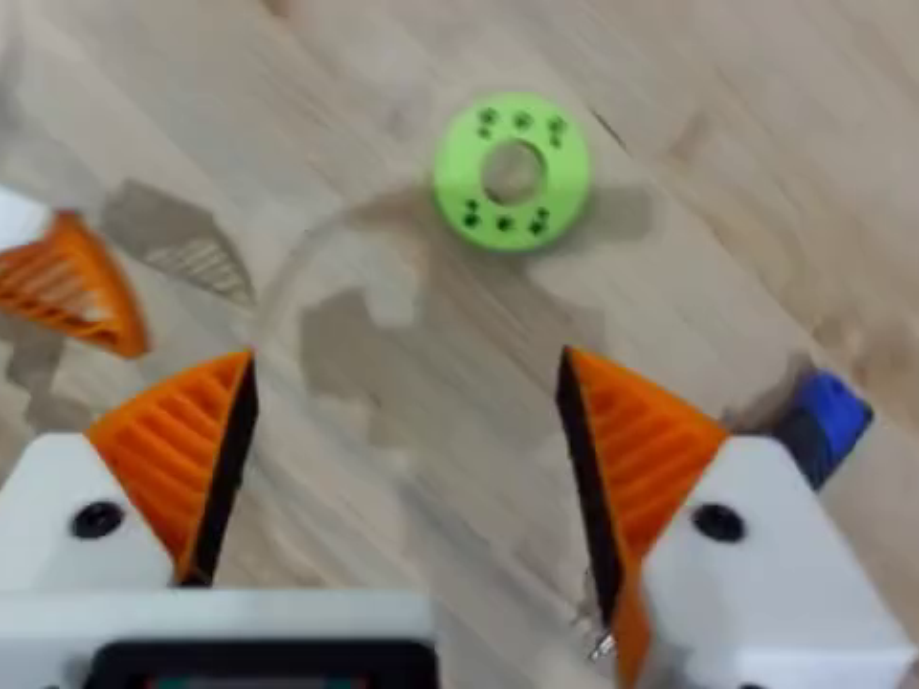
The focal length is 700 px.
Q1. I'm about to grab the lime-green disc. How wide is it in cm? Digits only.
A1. 8.6

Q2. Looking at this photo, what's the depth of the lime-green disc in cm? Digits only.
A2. 38.7

